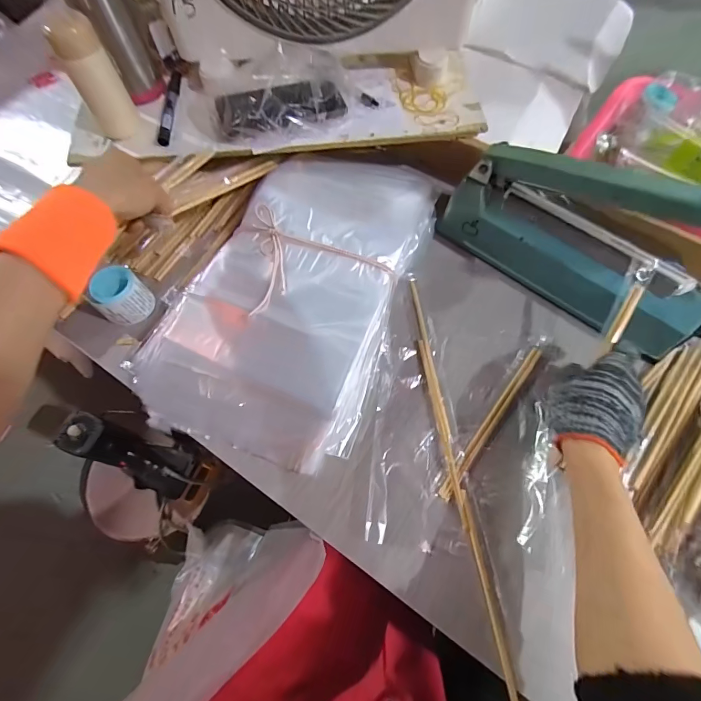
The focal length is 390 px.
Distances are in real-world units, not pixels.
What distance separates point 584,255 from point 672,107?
311 millimetres

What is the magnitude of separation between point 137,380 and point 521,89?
104.6cm

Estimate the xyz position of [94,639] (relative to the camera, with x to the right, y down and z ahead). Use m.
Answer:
(-0.512, 0.578, 0.774)

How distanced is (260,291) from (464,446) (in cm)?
27.8

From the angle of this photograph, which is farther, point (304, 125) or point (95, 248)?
point (304, 125)

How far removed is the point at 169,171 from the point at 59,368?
46.9 centimetres

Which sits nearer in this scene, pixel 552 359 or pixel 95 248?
pixel 95 248

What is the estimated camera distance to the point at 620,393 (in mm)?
342

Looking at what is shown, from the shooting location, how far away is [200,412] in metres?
0.41

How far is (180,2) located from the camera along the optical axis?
0.47 meters

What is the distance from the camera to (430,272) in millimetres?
506

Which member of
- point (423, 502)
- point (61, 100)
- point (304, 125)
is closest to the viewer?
point (423, 502)

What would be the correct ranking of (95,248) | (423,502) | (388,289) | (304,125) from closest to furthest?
1. (95,248)
2. (423,502)
3. (388,289)
4. (304,125)

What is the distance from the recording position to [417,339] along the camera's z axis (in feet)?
1.52

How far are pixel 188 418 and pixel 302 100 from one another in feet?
1.37

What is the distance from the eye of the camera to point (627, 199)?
36.5 cm

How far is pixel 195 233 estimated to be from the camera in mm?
528

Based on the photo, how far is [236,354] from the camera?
1.361ft

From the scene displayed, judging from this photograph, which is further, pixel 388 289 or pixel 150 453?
pixel 150 453

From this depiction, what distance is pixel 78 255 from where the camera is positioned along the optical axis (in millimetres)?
306

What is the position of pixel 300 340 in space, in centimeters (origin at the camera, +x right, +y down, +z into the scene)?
(-5.3, -1.0, 41.5)

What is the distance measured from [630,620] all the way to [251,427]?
33.9 centimetres

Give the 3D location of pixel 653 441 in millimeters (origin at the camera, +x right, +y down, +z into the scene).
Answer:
(316, 95, 402)
